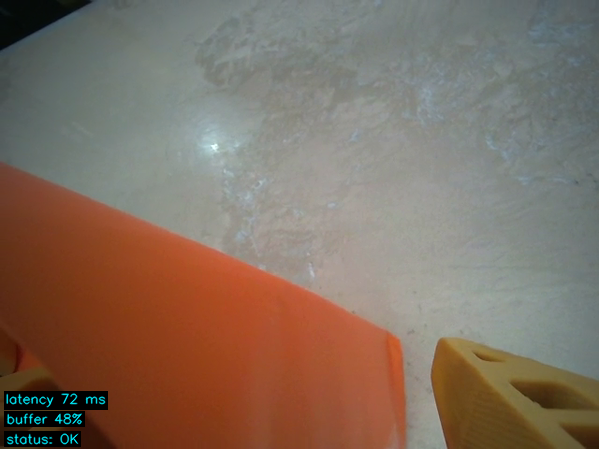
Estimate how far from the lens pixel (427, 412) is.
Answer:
Pixel (427, 412) has a depth from the camera of 7.7 inches.
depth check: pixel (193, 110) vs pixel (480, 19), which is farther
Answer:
Checking pixel (193, 110) against pixel (480, 19), the farther from the camera turns out to be pixel (193, 110).
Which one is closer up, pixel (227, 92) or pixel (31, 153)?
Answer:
Looking at pixel (227, 92) and pixel (31, 153), the camera sits closer to pixel (227, 92).
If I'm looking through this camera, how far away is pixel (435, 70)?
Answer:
In this image, the depth of pixel (435, 70) is roughly 9.7 inches.
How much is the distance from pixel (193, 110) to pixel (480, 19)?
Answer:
As the crow flies, pixel (193, 110) to pixel (480, 19) is 9.4 inches.
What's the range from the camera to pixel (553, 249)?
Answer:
The z-distance from the camera to pixel (553, 249) is 7.6 inches.
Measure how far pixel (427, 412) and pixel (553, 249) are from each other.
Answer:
The 3D distance between pixel (427, 412) and pixel (553, 249) comes to 4.3 inches.
